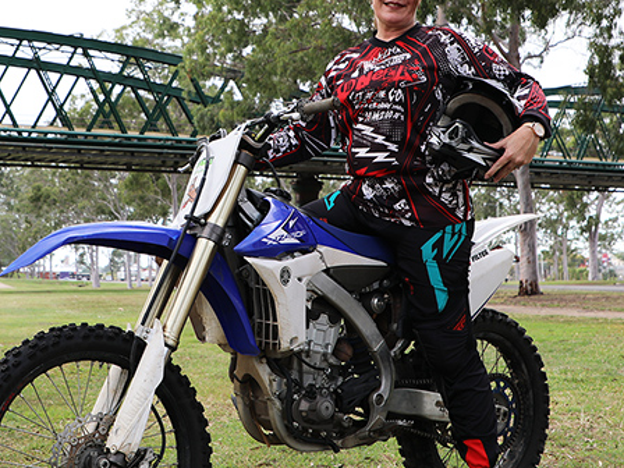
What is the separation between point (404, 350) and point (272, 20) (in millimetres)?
19634

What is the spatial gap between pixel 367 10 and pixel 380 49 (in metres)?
18.3

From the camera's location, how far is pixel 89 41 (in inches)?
1494

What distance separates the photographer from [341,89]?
11.7 feet

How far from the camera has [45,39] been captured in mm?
37904

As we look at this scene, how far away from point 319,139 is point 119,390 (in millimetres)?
1148

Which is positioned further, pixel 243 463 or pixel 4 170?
pixel 4 170

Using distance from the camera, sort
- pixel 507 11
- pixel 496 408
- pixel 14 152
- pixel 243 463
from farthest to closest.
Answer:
pixel 14 152 > pixel 507 11 > pixel 243 463 > pixel 496 408

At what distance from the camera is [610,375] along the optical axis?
8647 millimetres

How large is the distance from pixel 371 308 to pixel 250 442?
228 centimetres

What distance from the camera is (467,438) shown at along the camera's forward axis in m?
3.69

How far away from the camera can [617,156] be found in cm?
2417

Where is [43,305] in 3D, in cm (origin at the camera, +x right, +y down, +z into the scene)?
(-670, 181, 2459)

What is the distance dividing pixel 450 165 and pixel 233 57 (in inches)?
825

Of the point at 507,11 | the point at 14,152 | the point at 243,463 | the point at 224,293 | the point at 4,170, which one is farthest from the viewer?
the point at 4,170

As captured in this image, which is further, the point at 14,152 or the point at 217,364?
the point at 14,152

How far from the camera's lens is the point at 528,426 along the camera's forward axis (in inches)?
168

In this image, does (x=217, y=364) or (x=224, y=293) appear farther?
(x=217, y=364)

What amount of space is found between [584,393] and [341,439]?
4.46m

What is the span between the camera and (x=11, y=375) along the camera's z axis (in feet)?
9.73

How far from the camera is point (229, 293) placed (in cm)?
320

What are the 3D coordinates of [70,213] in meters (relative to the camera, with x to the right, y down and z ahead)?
(-12.59, -1.02, 51.07)

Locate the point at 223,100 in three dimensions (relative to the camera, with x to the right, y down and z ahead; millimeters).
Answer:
(-2313, -3480, 25841)
